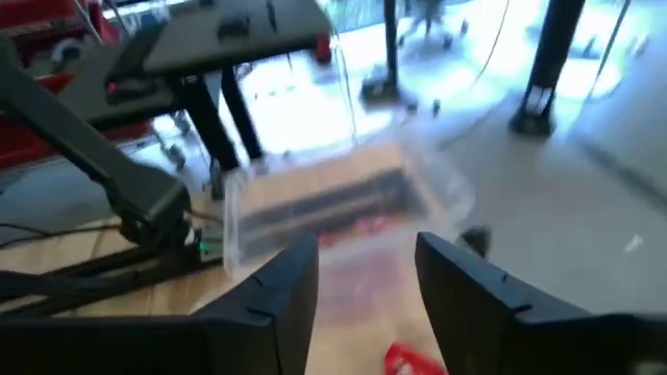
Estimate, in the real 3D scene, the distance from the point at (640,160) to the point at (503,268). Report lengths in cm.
Around 98.3 centimeters.
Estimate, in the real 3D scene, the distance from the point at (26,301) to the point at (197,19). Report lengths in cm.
Around 83.2 centimeters.
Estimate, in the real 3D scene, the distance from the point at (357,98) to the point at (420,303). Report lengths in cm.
Around 223.7 centimeters.
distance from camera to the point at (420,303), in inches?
The camera is 16.8 inches from the point at (420,303).
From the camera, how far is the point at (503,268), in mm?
About 1361 millimeters from the camera.
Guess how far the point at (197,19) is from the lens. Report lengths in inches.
Close to 39.3 inches.
